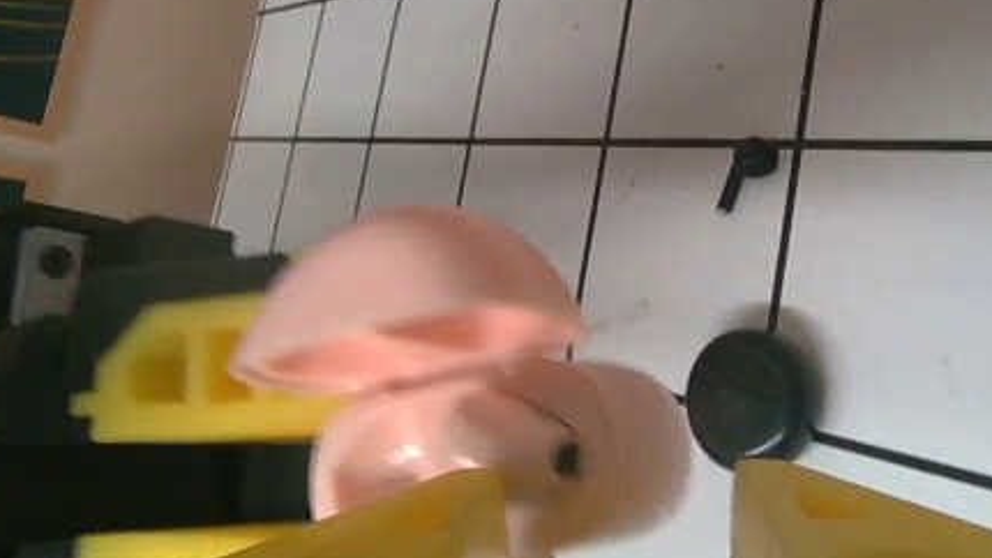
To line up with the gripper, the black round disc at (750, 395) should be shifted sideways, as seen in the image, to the left.
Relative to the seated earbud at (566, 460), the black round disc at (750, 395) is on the right in the image.
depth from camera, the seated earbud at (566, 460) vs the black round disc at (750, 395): closer
